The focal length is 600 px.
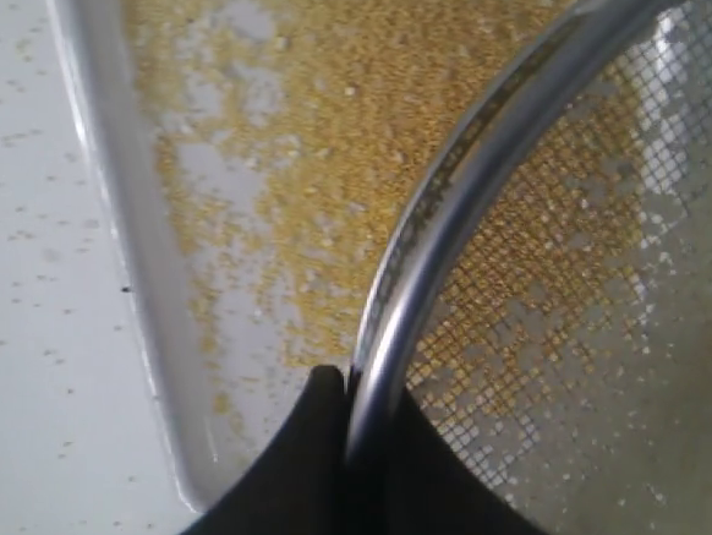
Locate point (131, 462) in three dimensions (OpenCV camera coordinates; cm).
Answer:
(-8.0, 6.9, 21.7)

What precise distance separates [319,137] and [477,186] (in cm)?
12.4

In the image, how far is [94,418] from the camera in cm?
21.1

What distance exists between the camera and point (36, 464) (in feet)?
0.693

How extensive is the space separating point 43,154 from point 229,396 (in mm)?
100

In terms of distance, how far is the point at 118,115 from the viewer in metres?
0.179

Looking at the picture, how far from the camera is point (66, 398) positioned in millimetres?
208

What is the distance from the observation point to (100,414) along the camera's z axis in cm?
21.1

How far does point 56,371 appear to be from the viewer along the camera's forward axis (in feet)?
0.673

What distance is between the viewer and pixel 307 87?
7.42 inches

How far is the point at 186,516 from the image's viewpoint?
226 millimetres

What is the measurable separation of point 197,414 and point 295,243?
2.83 inches

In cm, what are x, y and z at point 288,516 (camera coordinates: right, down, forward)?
(-0.8, 2.8, 7.0)

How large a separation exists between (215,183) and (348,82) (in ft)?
0.174

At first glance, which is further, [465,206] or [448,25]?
[448,25]

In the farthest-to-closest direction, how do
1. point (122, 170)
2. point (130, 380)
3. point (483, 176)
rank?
point (130, 380) → point (122, 170) → point (483, 176)

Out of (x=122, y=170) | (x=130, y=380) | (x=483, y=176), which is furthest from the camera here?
(x=130, y=380)

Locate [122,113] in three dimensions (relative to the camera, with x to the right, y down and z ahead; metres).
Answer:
(-0.070, -0.046, 0.179)

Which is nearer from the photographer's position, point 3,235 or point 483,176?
point 483,176

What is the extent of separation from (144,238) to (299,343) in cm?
6.3

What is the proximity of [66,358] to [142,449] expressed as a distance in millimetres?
42

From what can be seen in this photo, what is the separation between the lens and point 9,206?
7.45 inches

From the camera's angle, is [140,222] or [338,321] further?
[338,321]
